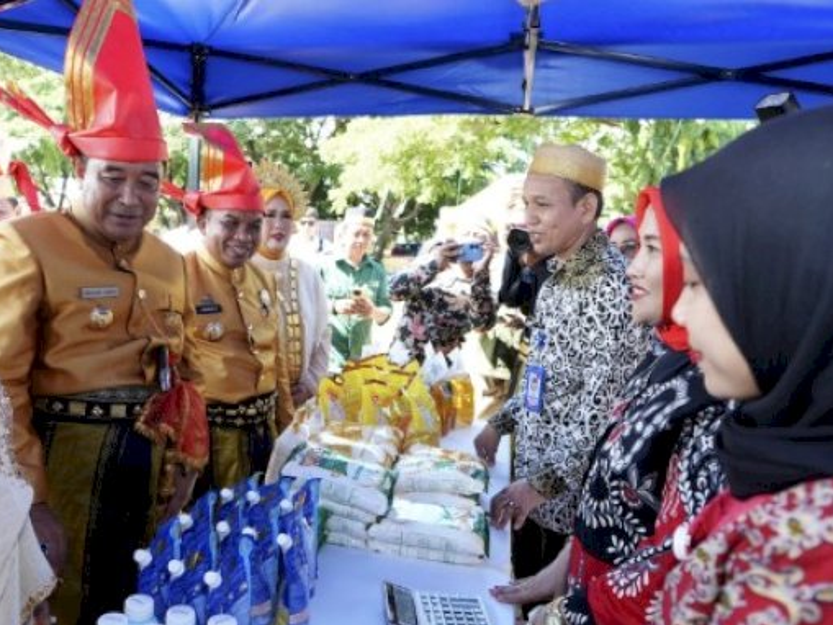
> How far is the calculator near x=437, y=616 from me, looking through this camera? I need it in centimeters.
Roughly 162.8 cm from the viewpoint.
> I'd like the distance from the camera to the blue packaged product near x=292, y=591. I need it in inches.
Roughly 57.9 in.
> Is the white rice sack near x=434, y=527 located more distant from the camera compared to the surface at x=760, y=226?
Yes
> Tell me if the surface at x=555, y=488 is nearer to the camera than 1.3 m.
No
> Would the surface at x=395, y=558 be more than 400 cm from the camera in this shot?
No
